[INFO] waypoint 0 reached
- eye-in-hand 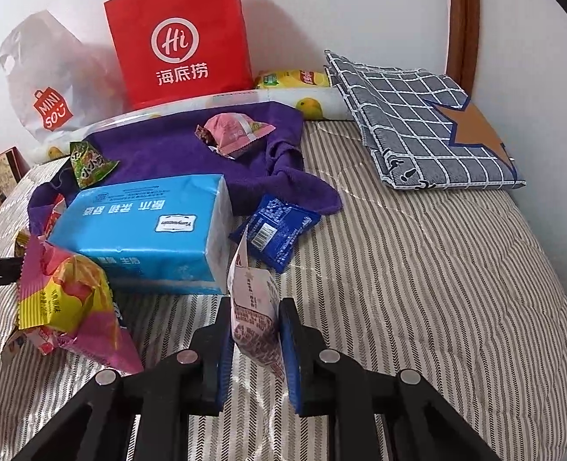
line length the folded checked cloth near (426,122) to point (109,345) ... 17.4 in
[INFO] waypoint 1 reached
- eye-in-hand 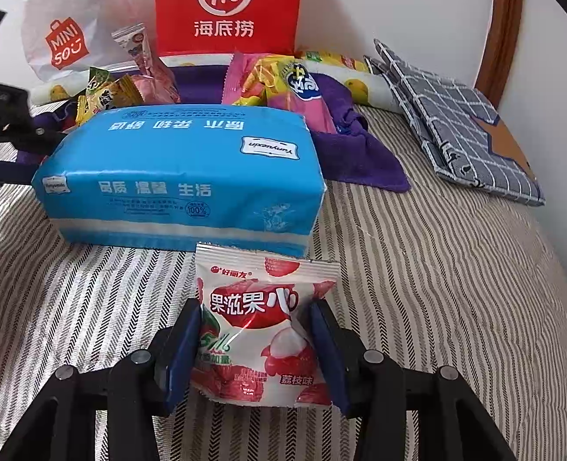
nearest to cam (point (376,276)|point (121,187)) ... Point (121,187)
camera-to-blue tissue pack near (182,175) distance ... 4.2 in
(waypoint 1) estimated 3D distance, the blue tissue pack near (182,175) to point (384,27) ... 21.9 in
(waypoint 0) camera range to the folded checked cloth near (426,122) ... 13.1 in
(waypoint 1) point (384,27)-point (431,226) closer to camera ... Point (431,226)
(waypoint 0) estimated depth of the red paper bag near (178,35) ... 12.8 in
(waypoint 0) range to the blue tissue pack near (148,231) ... 6.4 in
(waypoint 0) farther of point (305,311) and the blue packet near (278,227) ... The blue packet near (278,227)
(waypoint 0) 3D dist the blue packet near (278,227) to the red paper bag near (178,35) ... 14.5 in
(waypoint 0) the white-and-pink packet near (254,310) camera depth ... 4.2 in
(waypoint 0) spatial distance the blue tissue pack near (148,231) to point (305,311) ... 4.9 in
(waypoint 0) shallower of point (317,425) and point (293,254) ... Point (317,425)
